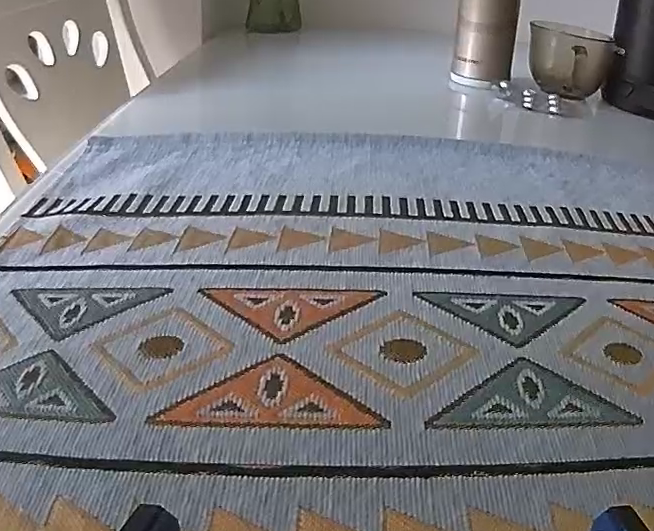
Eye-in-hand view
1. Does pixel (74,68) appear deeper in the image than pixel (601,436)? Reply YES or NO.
YES.
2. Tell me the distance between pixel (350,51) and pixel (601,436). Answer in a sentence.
In the real scene, pixel (350,51) and pixel (601,436) are separated by 70.7 cm, point to point.
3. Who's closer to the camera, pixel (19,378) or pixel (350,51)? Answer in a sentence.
Pixel (19,378) and pixel (350,51) differ in depth, and the closer of them is pixel (19,378).
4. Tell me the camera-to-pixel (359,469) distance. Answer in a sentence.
The depth of pixel (359,469) is 18.9 cm.
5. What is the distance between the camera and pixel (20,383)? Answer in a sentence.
From the lens, pixel (20,383) is about 22.0 cm away.
